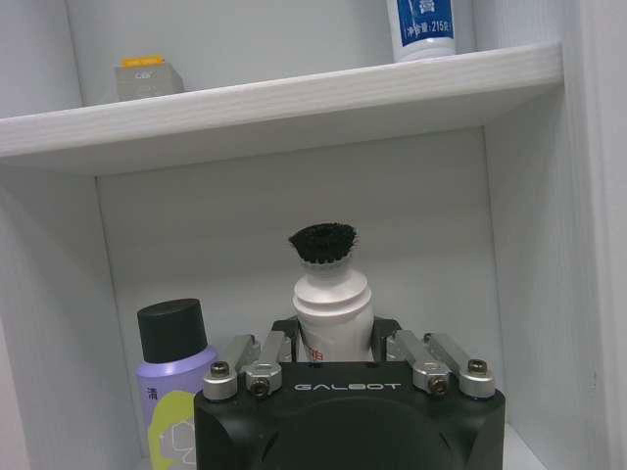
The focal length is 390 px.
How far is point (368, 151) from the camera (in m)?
0.244
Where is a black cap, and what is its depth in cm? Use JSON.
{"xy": [172, 333], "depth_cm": 19.6}
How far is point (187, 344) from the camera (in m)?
0.200
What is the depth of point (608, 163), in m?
0.138
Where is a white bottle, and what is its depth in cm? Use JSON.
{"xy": [421, 23], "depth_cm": 19.0}
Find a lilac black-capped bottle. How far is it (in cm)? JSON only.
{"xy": [179, 357], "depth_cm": 19.7}
